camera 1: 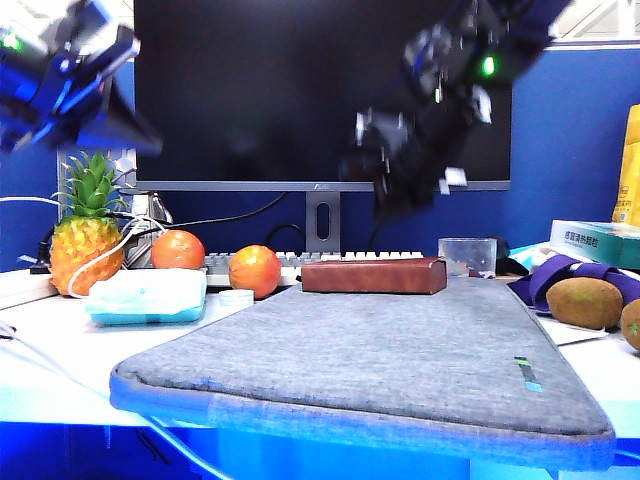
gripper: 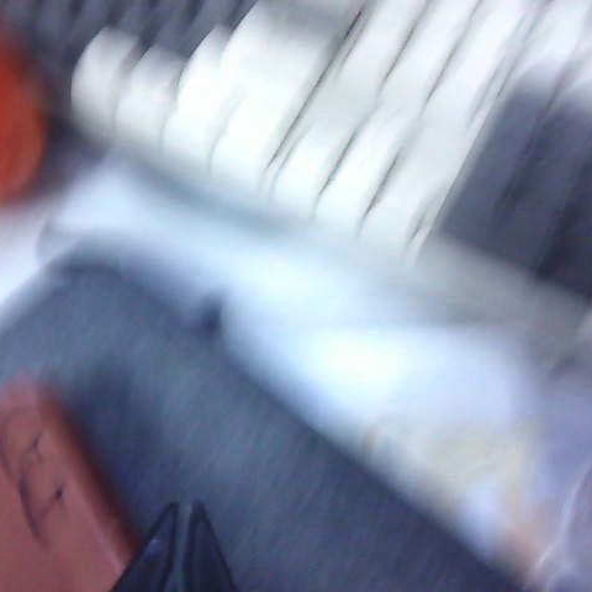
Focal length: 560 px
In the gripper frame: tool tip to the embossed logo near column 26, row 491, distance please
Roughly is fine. About 0.07 m straight-line.
